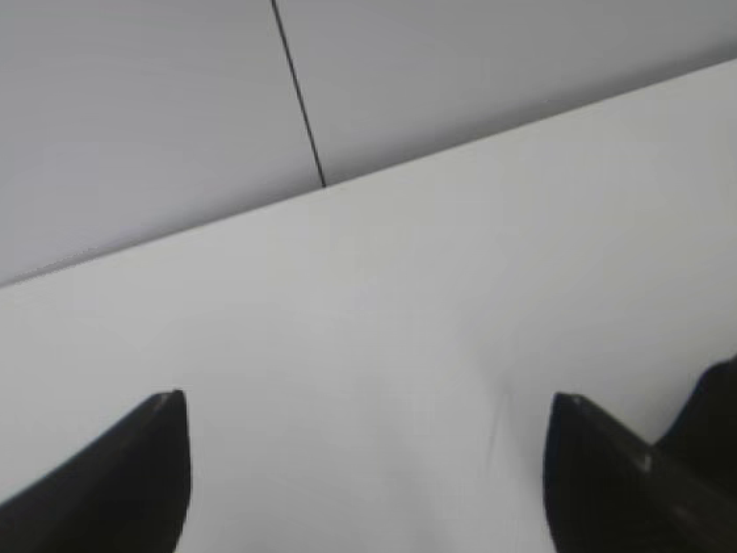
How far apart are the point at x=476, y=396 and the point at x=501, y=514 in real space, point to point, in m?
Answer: ~0.068 m
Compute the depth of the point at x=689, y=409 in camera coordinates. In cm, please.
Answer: ~35.6 cm
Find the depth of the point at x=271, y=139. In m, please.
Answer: ~0.471 m
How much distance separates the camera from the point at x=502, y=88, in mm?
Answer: ~505 mm
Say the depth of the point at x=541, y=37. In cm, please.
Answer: ~48.2 cm
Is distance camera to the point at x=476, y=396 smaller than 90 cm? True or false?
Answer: true
